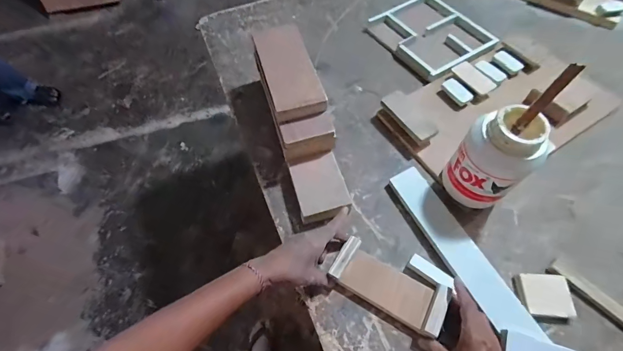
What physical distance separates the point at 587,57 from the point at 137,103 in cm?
207.1

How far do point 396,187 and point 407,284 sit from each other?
0.518ft

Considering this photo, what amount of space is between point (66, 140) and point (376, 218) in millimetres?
2069

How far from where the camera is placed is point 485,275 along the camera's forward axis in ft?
1.45

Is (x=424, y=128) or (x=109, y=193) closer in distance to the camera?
(x=424, y=128)

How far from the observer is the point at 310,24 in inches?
31.15

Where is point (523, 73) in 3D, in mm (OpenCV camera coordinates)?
(445, -214, 667)

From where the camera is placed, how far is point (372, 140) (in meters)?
0.60

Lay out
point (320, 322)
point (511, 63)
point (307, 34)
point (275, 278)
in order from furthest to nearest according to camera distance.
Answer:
point (307, 34), point (511, 63), point (320, 322), point (275, 278)

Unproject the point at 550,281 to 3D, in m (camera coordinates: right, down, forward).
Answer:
(0.340, 0.151, 0.453)

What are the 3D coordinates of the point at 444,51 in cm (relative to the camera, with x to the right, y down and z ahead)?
(29.8, -27.8, 71.3)

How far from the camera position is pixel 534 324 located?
0.41m

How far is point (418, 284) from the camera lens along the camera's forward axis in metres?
0.46

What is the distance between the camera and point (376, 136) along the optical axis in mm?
600

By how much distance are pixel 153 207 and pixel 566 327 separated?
161.7 cm

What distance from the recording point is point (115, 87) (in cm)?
206.6

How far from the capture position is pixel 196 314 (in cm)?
34.7

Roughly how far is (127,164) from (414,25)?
1589mm

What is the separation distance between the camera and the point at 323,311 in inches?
17.84

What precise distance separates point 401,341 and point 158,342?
0.998 ft

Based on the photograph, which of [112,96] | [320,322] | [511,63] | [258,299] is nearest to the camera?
[320,322]

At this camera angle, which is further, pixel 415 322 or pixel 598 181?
pixel 598 181

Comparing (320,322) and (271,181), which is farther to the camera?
(271,181)
